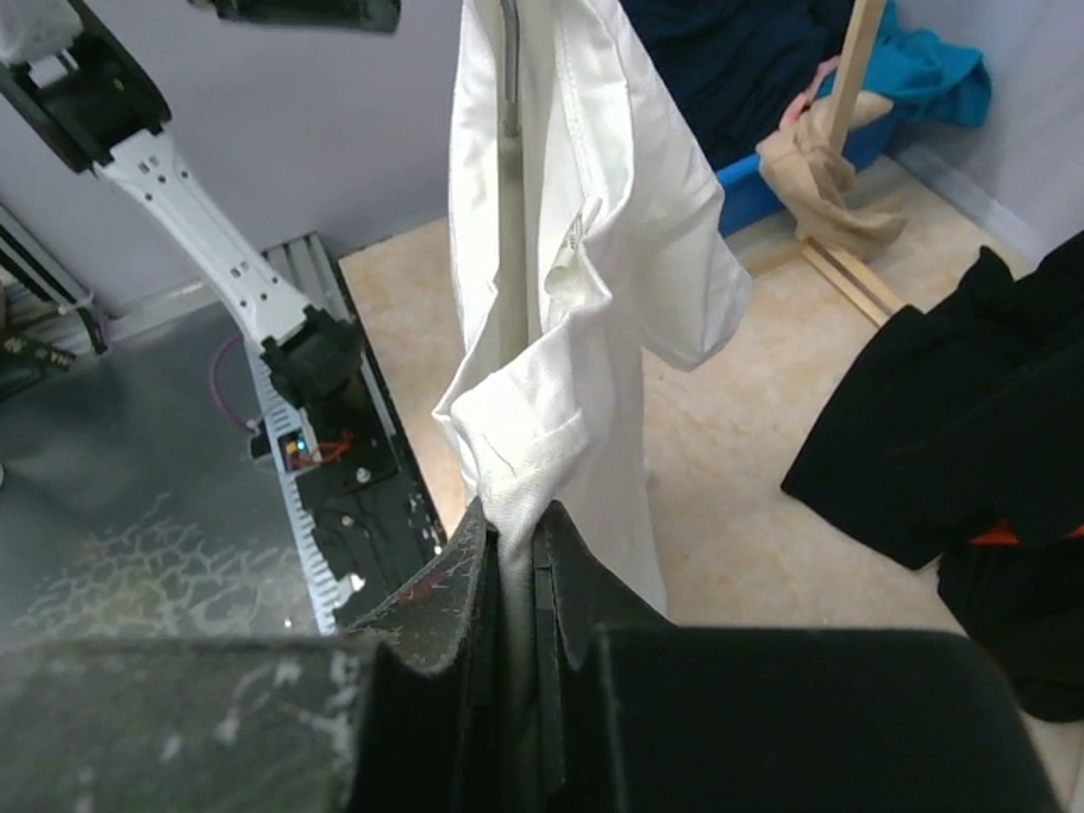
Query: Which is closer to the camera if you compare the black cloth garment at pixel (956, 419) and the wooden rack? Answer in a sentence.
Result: When the black cloth garment at pixel (956, 419) and the wooden rack are compared by distance to the camera, the closer is the black cloth garment.
